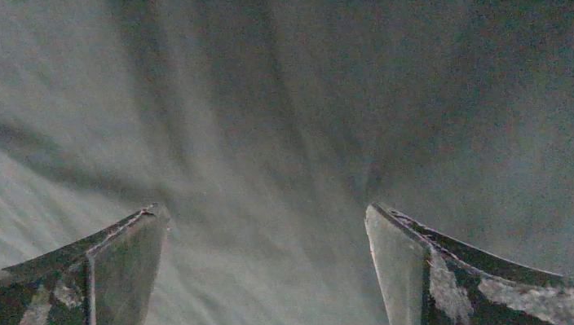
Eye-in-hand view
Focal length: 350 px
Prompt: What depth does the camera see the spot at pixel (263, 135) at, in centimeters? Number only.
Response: 15.0

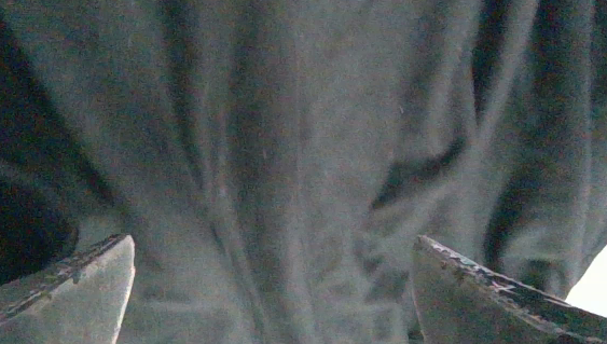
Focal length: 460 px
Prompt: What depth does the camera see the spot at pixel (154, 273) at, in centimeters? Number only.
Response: 17.5

